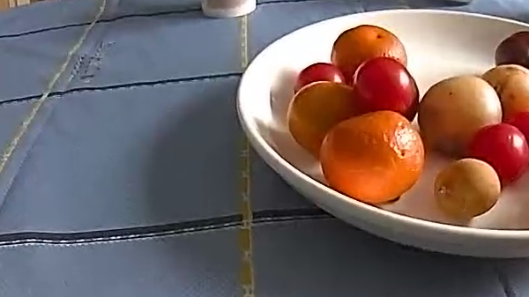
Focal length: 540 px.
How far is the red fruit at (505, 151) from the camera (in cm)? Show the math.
Actual size ≈ 2.9 cm
Edges: (479, 130), (526, 169)
Size in pixels = √((526 − 479)² + (169 − 130)²) = 61 px
Distance from the camera = focal length × actual size ÷ size in pixels = 540 × 2.9 ÷ 61 = 25.7 cm
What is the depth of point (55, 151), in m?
0.30
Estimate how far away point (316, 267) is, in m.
0.23
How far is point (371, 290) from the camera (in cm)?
21.9
